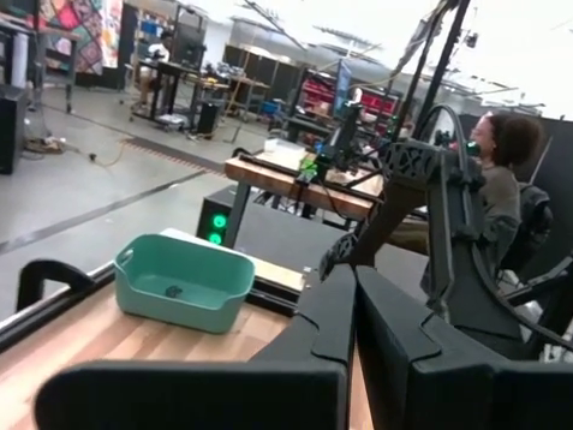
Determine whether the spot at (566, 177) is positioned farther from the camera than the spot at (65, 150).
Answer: No.
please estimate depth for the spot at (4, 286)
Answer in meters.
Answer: 1.96
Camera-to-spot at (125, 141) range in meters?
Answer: 4.99
